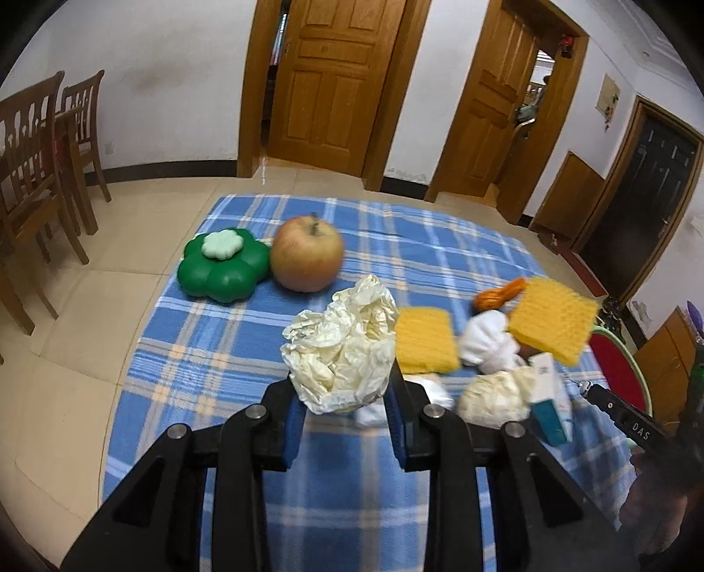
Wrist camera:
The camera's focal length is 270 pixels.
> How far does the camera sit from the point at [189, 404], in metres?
0.152 m.
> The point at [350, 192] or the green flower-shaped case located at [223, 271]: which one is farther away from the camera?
The point at [350, 192], I'd say.
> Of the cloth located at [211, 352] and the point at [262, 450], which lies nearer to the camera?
That would be the point at [262, 450].
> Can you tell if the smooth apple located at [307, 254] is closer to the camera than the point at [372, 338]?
No
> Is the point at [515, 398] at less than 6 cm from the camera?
No
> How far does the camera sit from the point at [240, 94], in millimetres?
The camera is 1199 mm from the point at [240, 94].
